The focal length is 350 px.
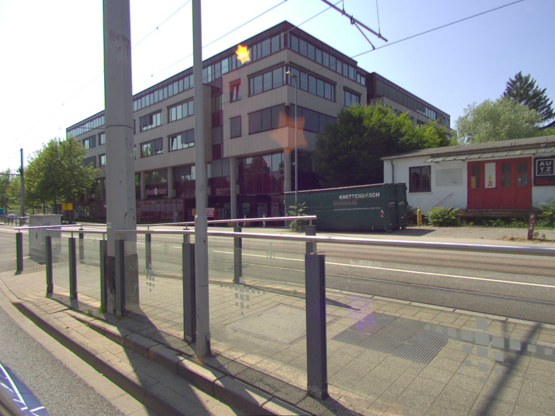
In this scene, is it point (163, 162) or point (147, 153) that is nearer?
point (163, 162)

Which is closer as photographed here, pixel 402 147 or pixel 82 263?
pixel 82 263

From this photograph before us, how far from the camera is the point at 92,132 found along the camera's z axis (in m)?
60.1

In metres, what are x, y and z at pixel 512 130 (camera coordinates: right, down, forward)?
(24.91, -7.95, 36.17)

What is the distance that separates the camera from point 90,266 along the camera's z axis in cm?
981

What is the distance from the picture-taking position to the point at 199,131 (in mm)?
2929

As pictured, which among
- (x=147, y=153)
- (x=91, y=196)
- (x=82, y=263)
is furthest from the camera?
(x=91, y=196)

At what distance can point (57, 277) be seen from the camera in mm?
8309

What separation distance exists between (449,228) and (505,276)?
527 inches

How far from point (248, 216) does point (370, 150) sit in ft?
52.8

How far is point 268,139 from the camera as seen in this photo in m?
31.2

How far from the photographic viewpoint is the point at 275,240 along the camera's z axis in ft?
60.1

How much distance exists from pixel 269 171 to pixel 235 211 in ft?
21.6

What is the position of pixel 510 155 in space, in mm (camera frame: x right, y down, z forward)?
(11800, -2572, 17280)

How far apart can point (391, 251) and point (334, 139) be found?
51.1ft

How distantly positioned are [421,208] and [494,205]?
397 centimetres

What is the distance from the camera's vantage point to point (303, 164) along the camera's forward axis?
132ft

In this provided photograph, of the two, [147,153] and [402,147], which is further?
[147,153]

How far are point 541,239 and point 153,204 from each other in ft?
133

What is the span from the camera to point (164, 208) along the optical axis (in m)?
42.4

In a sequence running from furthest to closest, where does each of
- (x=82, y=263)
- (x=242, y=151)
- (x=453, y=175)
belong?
1. (x=242, y=151)
2. (x=453, y=175)
3. (x=82, y=263)

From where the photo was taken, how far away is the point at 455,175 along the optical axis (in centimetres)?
2013

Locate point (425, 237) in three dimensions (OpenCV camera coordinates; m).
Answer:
(6.98, 1.35, 16.17)
